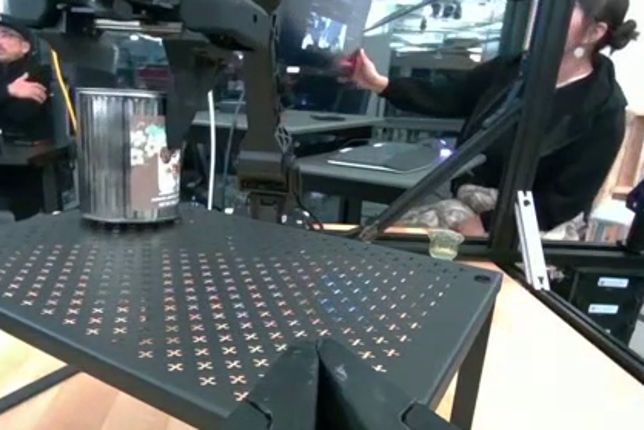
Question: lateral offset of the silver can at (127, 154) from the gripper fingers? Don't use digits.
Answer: Eleven centimetres left

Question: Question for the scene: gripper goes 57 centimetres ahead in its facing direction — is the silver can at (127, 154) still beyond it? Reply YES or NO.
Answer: NO

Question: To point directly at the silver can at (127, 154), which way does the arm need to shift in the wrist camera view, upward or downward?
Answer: Up

